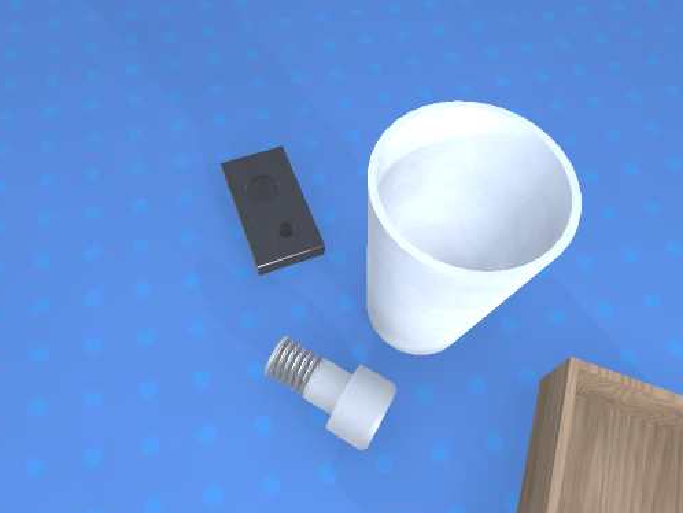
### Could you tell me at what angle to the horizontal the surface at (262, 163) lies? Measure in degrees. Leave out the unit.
0

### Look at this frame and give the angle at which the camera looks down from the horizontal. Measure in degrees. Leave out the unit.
64

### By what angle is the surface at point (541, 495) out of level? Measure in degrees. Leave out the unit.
90

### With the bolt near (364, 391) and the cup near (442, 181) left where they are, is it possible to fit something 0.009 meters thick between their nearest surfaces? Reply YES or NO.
YES

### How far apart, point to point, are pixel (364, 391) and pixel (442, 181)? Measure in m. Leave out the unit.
0.093

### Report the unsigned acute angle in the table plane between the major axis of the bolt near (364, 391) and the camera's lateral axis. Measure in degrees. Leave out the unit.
30

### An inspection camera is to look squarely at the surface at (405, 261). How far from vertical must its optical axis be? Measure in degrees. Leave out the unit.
85

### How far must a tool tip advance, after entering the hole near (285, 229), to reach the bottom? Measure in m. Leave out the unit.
0.009

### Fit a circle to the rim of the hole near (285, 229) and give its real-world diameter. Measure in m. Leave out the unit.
0.009

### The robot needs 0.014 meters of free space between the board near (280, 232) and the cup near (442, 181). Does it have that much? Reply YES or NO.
YES

